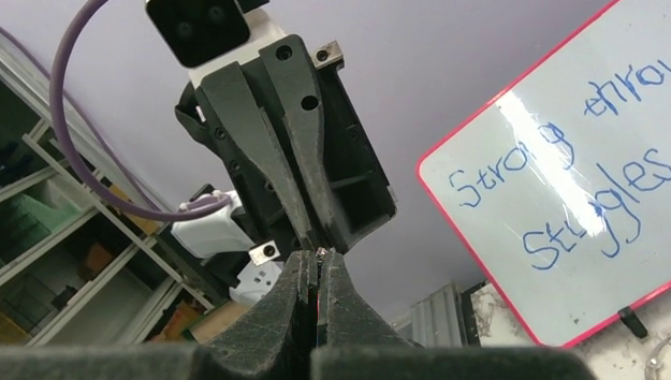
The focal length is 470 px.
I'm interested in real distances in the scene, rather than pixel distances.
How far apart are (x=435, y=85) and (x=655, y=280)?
391 mm

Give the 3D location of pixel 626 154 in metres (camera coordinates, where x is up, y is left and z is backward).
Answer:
(0.041, -0.330, -0.524)

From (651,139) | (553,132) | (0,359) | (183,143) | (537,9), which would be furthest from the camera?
(183,143)

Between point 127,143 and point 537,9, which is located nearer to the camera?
point 537,9

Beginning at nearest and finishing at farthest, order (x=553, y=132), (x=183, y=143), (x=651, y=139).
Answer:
1. (x=651, y=139)
2. (x=553, y=132)
3. (x=183, y=143)

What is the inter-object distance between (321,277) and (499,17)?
65.5 cm

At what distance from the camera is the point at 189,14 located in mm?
236

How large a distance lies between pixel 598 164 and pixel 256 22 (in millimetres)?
453

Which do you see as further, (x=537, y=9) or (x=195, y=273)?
(x=537, y=9)

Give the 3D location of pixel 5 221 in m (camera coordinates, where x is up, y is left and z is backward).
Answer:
(-0.160, 1.657, -2.327)

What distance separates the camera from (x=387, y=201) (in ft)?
0.731

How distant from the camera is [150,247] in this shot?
2640 mm

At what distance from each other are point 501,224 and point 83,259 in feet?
8.442

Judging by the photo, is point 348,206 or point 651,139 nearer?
point 348,206

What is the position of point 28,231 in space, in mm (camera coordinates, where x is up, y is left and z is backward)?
(-212, 1570, -2368)

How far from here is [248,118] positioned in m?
0.210

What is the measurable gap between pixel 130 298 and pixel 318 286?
294.7 cm

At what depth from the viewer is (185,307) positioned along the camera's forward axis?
2.775 m

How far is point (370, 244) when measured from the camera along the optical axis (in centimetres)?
83.6

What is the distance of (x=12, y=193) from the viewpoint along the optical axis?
7.732 feet

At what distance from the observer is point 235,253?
0.586m

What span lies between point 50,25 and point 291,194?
743 mm

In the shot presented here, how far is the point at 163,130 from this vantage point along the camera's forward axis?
0.775m
